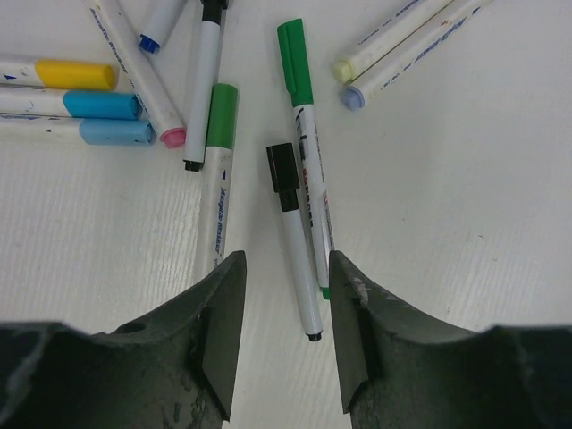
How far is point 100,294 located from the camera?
17.9 centimetres

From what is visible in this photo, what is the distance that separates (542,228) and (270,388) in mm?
177

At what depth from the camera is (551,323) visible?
0.658 feet

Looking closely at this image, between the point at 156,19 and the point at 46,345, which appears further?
the point at 156,19

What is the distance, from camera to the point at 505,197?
0.19 metres

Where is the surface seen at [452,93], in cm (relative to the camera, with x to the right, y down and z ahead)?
(8.5, -6.4, 18.3)

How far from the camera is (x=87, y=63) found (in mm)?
161

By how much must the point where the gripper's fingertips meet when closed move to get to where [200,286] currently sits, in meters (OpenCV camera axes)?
(-0.024, 0.002, -0.047)

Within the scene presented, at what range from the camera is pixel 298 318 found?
0.620ft

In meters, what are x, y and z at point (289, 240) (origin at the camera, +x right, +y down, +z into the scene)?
(-0.001, 0.014, 0.182)

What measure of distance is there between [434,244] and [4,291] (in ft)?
0.74

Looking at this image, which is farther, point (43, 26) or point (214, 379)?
point (43, 26)

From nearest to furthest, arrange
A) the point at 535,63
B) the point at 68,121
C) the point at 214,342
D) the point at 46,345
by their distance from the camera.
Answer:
the point at 46,345
the point at 214,342
the point at 68,121
the point at 535,63

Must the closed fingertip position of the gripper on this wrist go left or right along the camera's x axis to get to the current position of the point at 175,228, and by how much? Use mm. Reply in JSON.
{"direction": "left", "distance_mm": 57}

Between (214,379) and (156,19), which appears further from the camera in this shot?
(156,19)

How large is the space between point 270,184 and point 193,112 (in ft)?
0.17

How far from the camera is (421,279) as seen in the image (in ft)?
0.63

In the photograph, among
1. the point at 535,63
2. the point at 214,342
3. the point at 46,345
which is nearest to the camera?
the point at 46,345

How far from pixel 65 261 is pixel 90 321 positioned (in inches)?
1.33

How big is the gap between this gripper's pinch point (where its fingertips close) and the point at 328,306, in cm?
5.6

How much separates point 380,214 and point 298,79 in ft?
0.26

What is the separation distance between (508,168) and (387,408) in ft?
0.56

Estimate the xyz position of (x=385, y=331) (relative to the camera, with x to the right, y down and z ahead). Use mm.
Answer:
(19, 23, 69)

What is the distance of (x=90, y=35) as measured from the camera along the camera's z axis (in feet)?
0.55

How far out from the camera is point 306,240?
0.18 meters

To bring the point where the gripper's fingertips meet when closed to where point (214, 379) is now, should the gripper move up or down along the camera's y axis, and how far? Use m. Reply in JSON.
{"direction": "down", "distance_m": 0.021}

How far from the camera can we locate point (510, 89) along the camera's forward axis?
0.607ft
